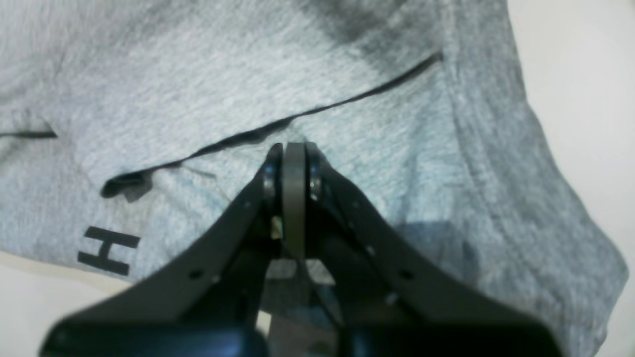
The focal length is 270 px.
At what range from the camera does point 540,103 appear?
99 millimetres

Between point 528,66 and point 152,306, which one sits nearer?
point 152,306

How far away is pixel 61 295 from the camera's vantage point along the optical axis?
149 millimetres

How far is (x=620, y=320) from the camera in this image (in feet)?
0.295

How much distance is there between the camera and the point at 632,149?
9.2 centimetres

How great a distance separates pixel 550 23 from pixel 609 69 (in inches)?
1.02

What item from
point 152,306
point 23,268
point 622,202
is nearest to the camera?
point 152,306

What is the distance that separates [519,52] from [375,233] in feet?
0.301

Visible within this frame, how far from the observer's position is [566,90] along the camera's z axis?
0.320ft

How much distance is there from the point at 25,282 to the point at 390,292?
0.716 ft

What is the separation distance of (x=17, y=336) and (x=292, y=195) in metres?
0.206

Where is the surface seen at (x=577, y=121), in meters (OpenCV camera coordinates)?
(0.093, -0.021, 0.096)

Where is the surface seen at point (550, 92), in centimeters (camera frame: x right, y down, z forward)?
(8.5, -3.2, 9.9)

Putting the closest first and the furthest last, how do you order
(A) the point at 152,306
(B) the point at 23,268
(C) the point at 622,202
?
(A) the point at 152,306 → (C) the point at 622,202 → (B) the point at 23,268

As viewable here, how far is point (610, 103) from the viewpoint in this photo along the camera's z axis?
0.094 metres

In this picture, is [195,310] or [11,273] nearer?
[195,310]

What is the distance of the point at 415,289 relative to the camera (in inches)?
2.09

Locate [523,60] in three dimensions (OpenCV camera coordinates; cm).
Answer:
(7.7, -4.4, 10.1)

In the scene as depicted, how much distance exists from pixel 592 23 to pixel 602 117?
0.035 meters

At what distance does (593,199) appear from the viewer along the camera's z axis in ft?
0.309

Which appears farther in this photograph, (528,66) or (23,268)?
(23,268)

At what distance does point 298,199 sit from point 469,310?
0.056 meters

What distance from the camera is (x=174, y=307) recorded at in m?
0.047
